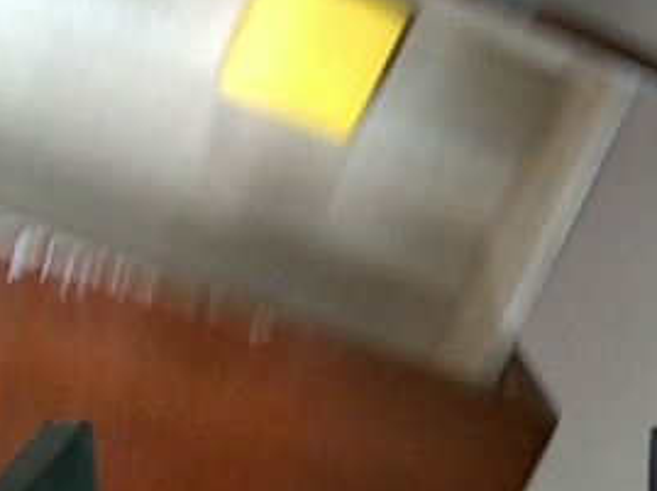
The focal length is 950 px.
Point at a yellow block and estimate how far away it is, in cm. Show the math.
Pixel: (316, 40)
Endpoints: (244, 15), (379, 78)
Span in the image = √((379 - 244)² + (78 - 15)²) = 149 px
True span ≈ 6.0 cm
Depth = focal length × true span / span in the image = 950 × 6.0 / 149 = 38.3 cm
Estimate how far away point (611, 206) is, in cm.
55.0
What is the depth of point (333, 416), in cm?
31.4
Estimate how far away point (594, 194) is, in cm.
54.6
